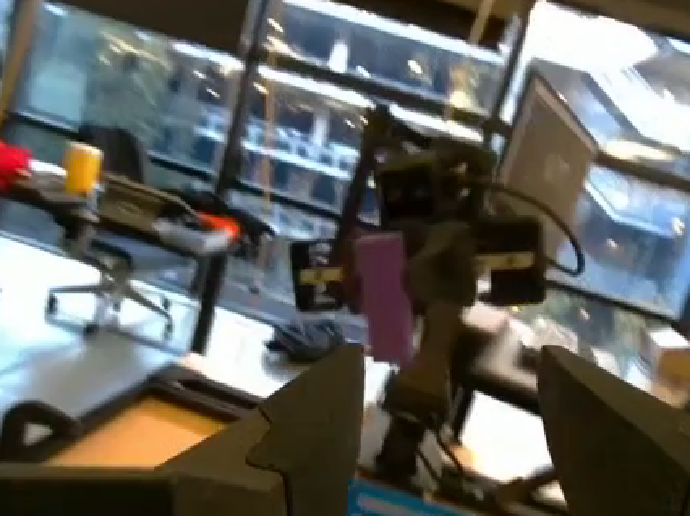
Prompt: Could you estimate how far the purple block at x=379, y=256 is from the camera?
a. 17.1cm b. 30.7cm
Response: b

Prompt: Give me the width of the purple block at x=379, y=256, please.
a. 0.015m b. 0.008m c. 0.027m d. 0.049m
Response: c

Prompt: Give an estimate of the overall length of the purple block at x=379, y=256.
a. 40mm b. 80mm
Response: b

